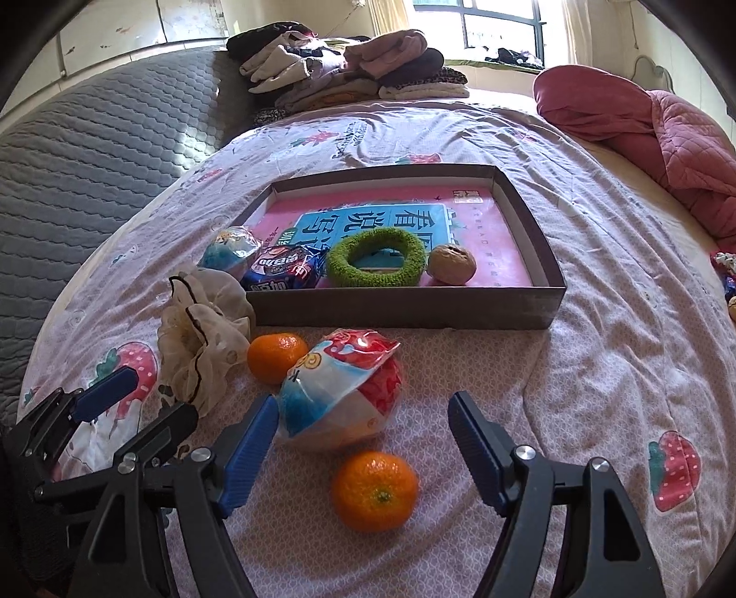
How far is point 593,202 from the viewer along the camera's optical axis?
0.26 metres

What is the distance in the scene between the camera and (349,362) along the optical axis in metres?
0.12

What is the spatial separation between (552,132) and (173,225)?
0.79 metres

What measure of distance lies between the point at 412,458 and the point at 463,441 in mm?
50

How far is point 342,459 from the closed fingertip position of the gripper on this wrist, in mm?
40

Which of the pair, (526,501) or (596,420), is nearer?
(526,501)

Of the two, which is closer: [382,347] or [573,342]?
[382,347]

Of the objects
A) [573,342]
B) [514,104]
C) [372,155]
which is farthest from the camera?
[514,104]

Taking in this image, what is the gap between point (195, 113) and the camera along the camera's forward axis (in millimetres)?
722

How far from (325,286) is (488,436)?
6.42 inches

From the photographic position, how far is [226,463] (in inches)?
2.68

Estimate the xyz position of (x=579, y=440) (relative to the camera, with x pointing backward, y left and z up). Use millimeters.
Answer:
(-114, -120, -66)

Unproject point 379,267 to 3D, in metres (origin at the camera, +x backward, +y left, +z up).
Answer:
(-0.223, -0.011, 0.044)

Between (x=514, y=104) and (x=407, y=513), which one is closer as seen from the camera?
(x=407, y=513)

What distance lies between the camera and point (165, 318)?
17.7cm

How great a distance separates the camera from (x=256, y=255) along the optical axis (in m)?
0.23

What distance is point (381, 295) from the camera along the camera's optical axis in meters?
0.17

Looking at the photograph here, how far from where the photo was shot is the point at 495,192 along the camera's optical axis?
282 mm

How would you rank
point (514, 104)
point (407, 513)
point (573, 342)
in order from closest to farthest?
point (407, 513)
point (573, 342)
point (514, 104)

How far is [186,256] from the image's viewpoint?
12.12 inches

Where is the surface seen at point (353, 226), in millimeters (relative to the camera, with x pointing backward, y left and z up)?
(-278, 12, 98)

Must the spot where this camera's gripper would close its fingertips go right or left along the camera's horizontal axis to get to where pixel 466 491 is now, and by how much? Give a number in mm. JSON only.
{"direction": "right", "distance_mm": 49}

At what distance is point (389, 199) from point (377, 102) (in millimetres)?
728

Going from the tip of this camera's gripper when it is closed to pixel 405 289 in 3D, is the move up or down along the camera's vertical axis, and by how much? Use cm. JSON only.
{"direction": "up", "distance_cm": 5.6}

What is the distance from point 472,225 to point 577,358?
0.16 m

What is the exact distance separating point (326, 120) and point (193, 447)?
2.711 feet

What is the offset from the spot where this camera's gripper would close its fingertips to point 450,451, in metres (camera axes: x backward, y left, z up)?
(-0.002, -0.043, -0.030)
